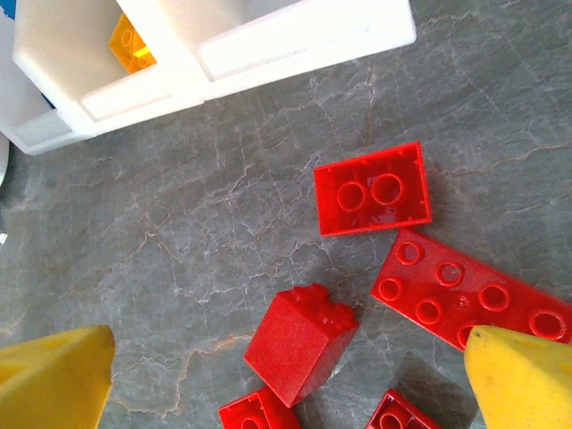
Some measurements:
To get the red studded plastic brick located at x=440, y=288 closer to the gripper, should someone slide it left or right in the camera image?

left

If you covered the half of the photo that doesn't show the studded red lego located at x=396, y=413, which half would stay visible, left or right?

right

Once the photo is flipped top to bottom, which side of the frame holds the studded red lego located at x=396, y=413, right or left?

right

